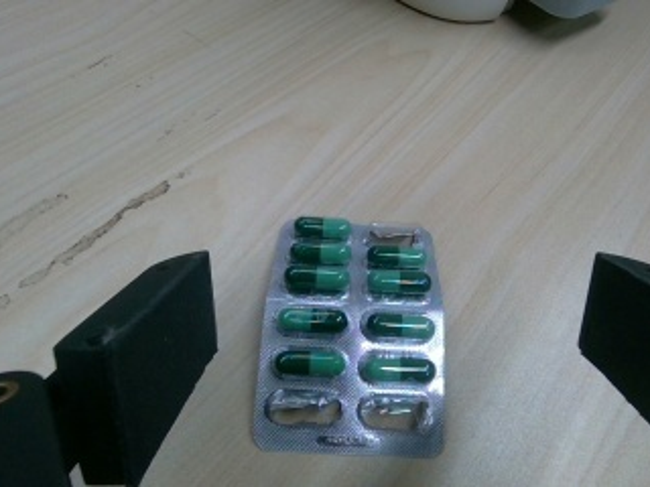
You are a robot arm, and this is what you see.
Input: Give me the depth of the pack at column 354, row 339. [m] Round it.
Output: 0.14
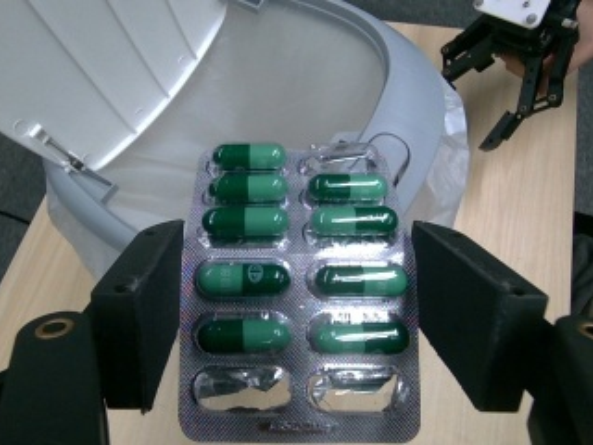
Input: Give me the depth of the blister pack at column 299, row 290. [m] Round it.
Output: 0.08
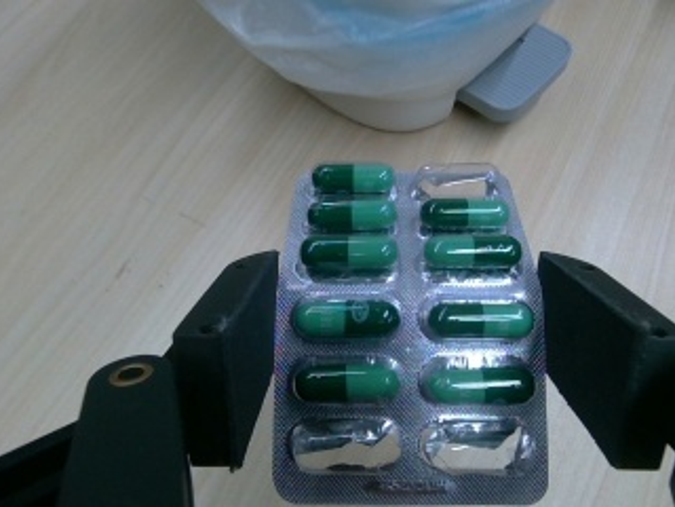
Input: Give me the depth of the surface at column 610, row 472. [m] Round it.
Output: 0.20
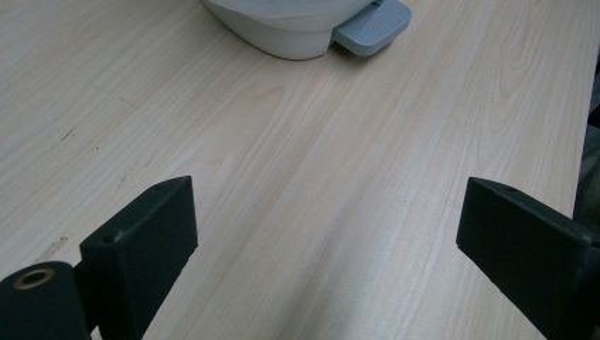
Input: Give me the depth of the pedal at column 374, row 17. [m] Round it.
Output: 0.25
